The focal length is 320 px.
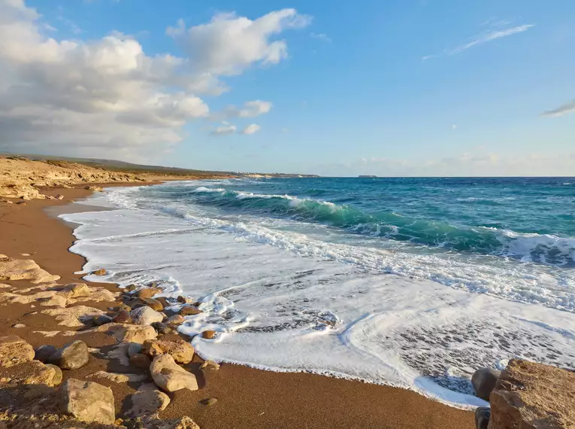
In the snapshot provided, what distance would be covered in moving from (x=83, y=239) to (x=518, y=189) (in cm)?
4226

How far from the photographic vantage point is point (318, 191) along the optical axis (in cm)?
3584

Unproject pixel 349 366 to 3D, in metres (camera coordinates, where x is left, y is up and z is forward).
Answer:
(-0.67, -1.64, 3.48)

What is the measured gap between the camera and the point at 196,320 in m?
4.45

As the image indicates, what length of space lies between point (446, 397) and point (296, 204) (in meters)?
16.6

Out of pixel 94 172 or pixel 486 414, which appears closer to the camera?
pixel 486 414

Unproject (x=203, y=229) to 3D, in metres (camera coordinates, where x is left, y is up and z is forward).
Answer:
(3.09, -0.54, 11.82)

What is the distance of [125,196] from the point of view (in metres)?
24.6

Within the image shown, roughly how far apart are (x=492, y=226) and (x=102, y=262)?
13383 mm

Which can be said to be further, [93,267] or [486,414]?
[93,267]

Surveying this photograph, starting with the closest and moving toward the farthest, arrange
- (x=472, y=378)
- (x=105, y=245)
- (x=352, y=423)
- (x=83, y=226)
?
(x=352, y=423)
(x=472, y=378)
(x=105, y=245)
(x=83, y=226)

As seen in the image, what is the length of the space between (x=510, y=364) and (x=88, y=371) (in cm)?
361

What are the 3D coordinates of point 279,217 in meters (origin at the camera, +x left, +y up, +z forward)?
(0.39, -0.14, 16.55)

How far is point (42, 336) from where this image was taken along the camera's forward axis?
11.6 ft

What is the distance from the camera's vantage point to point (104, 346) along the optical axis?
3.44 metres

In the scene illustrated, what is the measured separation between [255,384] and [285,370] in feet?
1.26

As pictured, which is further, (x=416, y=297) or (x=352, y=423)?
(x=416, y=297)

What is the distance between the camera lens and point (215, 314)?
468cm

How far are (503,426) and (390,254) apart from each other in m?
6.91

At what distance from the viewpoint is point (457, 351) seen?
3.87m

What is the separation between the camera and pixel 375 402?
9.65ft

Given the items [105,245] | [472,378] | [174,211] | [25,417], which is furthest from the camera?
[174,211]

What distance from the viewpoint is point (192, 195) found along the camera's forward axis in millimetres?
29156
